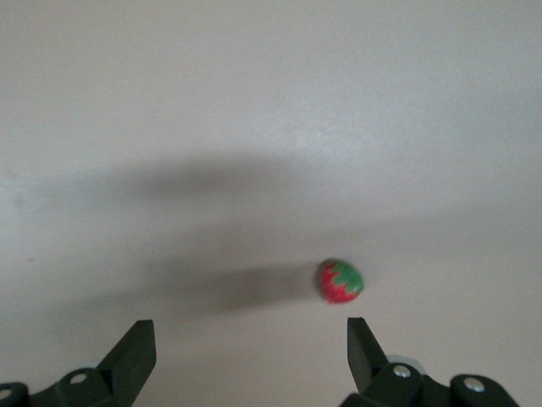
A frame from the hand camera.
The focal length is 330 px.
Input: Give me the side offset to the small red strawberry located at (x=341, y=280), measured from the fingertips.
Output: 2.5 inches right
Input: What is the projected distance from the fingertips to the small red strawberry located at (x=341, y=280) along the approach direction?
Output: 3.2 inches
